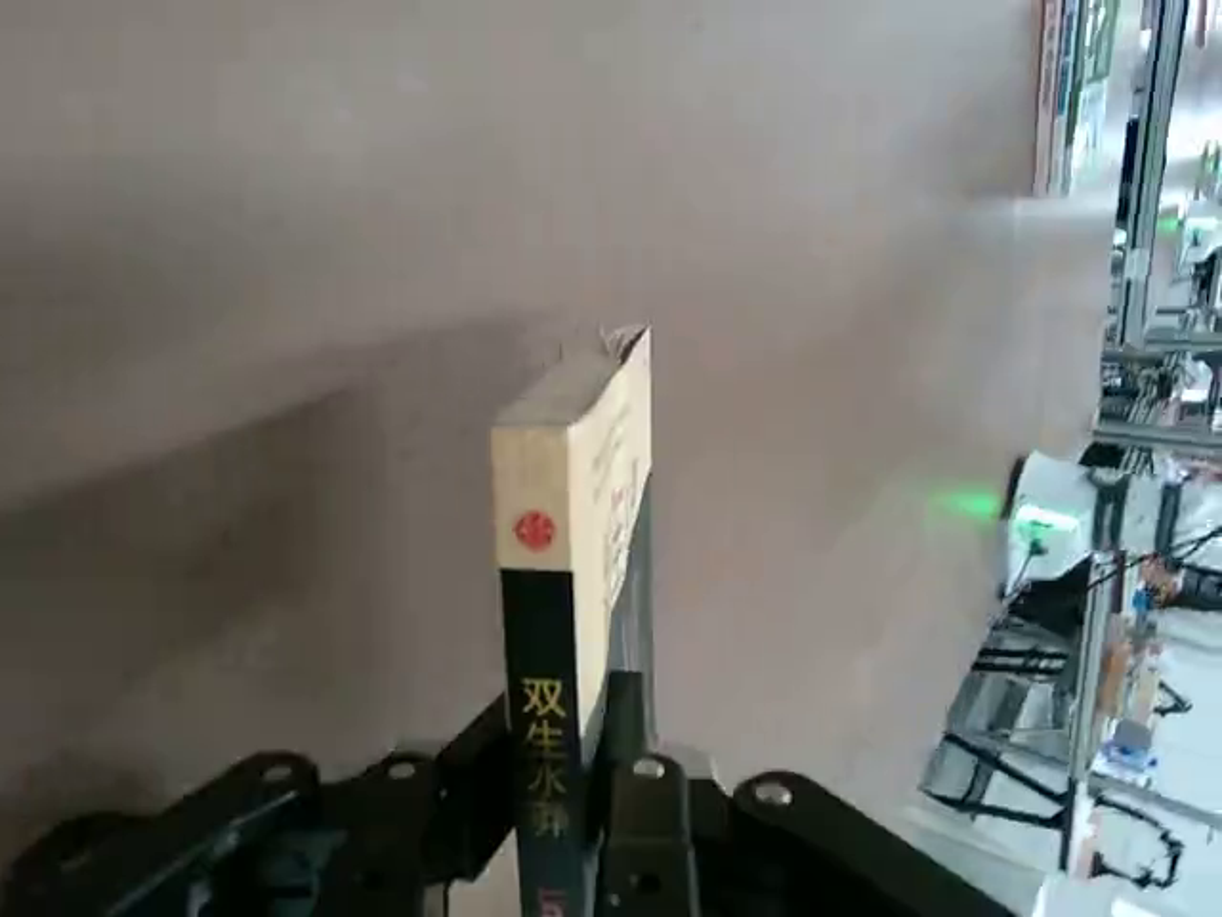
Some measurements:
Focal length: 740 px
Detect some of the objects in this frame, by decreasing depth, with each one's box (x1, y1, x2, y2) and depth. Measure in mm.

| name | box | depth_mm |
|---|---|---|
| metal frame | [1117, 0, 1188, 346] | 1946 |
| book | [1033, 0, 1064, 197] | 960 |
| book | [491, 327, 655, 917] | 92 |

